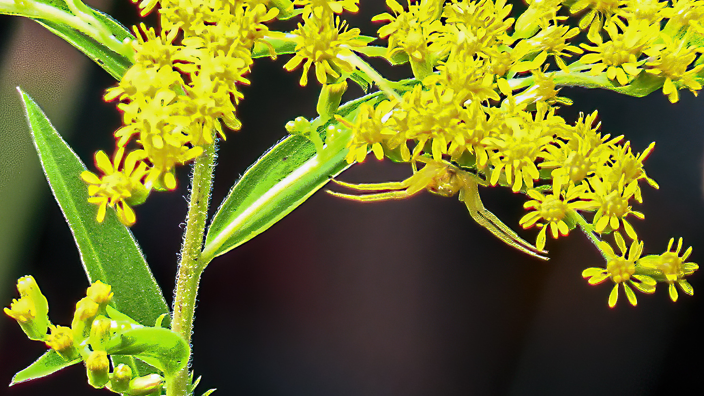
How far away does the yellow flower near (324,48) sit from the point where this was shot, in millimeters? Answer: 68
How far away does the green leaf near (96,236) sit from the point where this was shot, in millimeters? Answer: 79
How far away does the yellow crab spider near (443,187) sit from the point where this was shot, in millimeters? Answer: 71
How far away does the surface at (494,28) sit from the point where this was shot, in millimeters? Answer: 69
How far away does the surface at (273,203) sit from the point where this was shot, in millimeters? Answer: 74
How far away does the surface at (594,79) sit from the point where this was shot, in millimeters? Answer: 74
